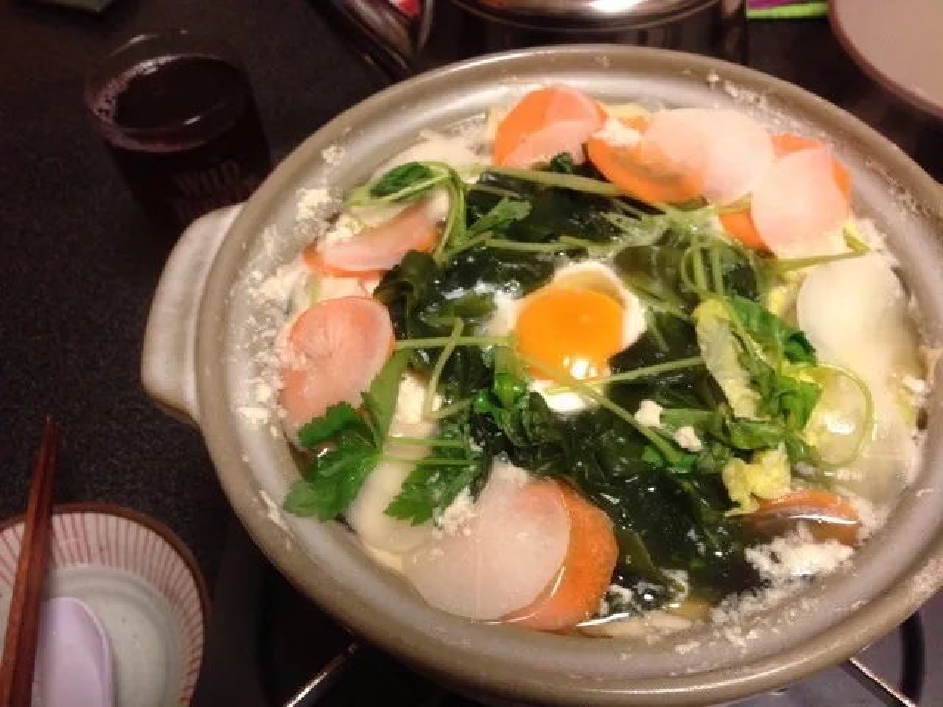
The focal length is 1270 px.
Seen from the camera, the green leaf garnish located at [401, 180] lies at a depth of 485 millimeters.
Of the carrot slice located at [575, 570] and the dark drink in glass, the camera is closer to the carrot slice.
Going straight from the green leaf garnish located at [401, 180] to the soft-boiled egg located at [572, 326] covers 89 millimeters.
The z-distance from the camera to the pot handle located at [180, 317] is 466 millimeters.
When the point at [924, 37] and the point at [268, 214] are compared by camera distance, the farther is the point at [924, 37].
